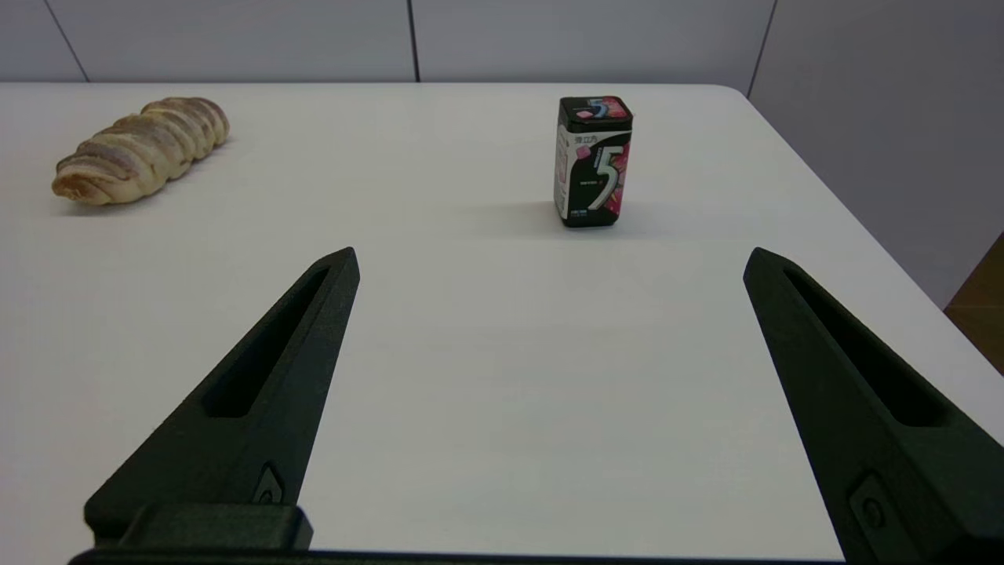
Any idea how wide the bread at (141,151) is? 6.5 cm
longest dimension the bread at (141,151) 14.5 cm
